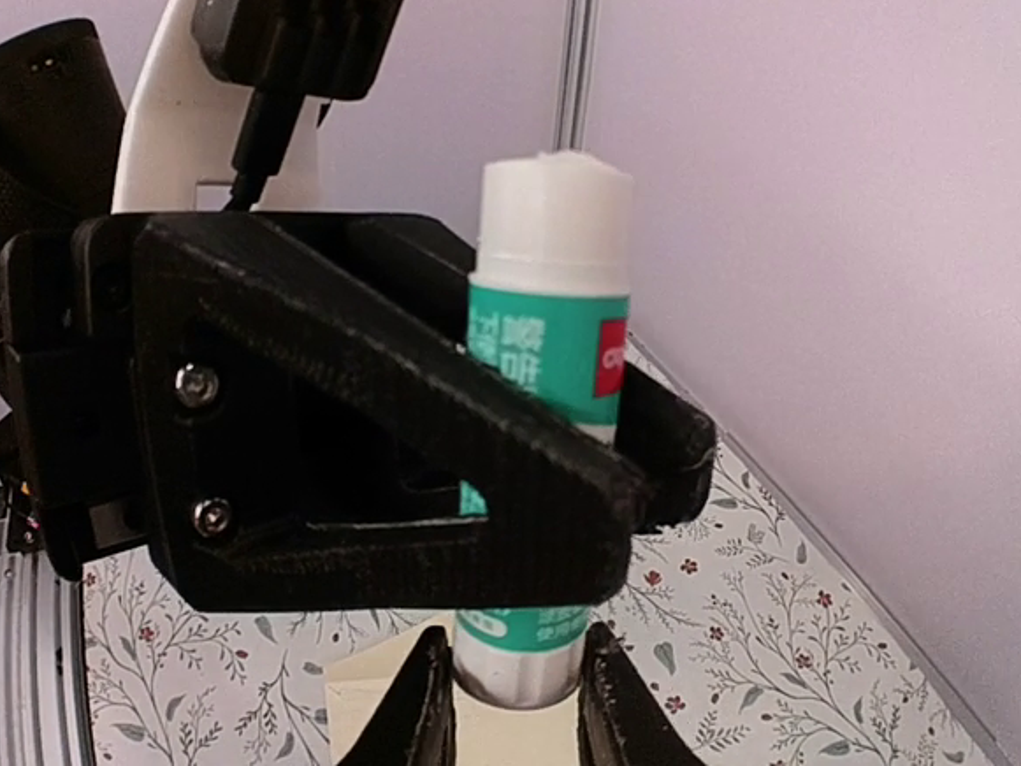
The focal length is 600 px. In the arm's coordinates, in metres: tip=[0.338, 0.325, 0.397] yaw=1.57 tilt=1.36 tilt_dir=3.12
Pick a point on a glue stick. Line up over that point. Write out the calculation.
Glue stick: at (549, 336)
Going straight down, the gripper lands at: (514, 647)
Offset right in the image: about -0.001 m
Offset up in the image: about 0.007 m
Image right, in the arm's axes = (cos(yaw), sin(yaw)) = (cos(1.57), sin(1.57)) = (0.001, 1.000)
Image up, in the arm's axes = (-sin(yaw), cos(yaw)) = (-1.000, 0.001)
Move = offset right * image right + offset up * image up = -0.001 * (0.001, 1.000) + 0.007 * (-1.000, 0.001) = (-0.007, -0.001) m
Target = tip + move = (0.338, 0.325) + (-0.007, -0.001) = (0.331, 0.324) m
Length of the move = sqrt((-0.007)^2 + (-0.001)^2) = 0.007 m
Lined up before the move (within 0.02 m)? 0.007 < 0.02, so yes
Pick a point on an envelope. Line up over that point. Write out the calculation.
Envelope: at (354, 707)
Going straight down, the gripper lands at: (514, 647)
Offset right in the image: about -0.097 m
Offset up in the image: about 0.103 m, after correcting for the viewing angle (in raw pixels, the point is below the landing spot)
Image right, in the arm's axes = (cos(yaw), sin(yaw)) = (cos(1.57), sin(1.57)) = (0.001, 1.000)
Image up, in the arm's axes = (-sin(yaw), cos(yaw)) = (-1.000, 0.001)
Move = offset right * image right + offset up * image up = -0.097 * (0.001, 1.000) + 0.103 * (-1.000, 0.001) = (-0.103, -0.097) m
Target = tip + move = (0.338, 0.325) + (-0.103, -0.097) = (0.235, 0.228) m
Length of the move = sqrt((-0.103)^2 + (-0.097)^2) = 0.141 m
Lined up before the move (within 0.02 m)? 0.141 >= 0.02, so no
